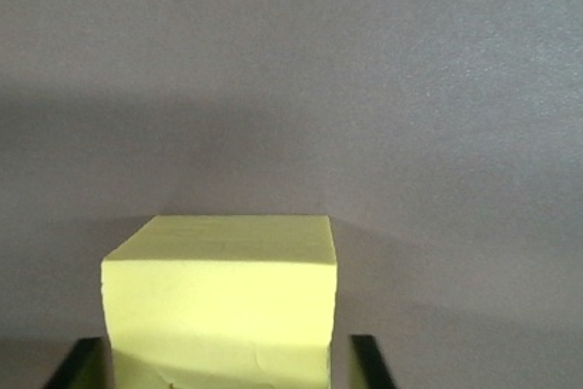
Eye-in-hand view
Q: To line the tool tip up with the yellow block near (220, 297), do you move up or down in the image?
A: Up.
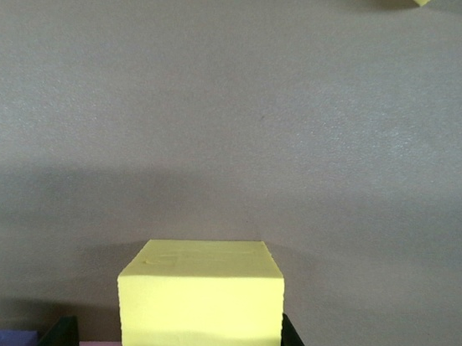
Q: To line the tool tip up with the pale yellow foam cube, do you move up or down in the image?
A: Up.
